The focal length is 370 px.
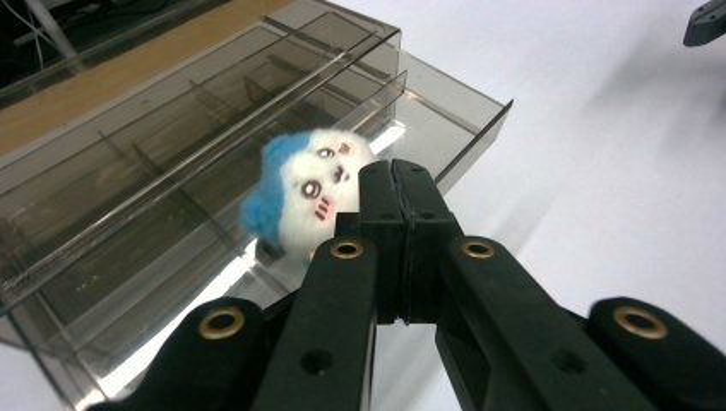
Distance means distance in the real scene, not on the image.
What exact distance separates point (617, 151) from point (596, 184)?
46mm

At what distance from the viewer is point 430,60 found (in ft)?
1.254

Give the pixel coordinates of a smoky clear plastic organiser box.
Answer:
(172, 146)

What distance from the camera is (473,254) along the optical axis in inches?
3.02

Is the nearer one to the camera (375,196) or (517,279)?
(517,279)

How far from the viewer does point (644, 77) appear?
1.191 ft

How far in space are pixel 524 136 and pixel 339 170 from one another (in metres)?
0.226

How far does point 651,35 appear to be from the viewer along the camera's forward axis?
0.404 m

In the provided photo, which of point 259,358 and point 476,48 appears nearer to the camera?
point 259,358

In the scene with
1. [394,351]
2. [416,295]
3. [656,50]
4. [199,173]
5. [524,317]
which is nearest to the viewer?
[524,317]

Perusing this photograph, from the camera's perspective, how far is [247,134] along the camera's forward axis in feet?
0.562

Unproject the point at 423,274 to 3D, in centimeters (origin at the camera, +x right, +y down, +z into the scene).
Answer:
(1.4, 1.6, 8.7)

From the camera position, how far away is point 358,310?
0.204 ft

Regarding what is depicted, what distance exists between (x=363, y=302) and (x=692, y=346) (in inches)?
2.00

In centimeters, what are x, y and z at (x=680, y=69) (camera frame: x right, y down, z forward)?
(31.7, -13.6, 36.8)

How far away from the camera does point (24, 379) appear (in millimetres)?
208

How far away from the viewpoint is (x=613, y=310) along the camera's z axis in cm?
6.3

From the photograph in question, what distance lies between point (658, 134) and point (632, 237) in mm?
121
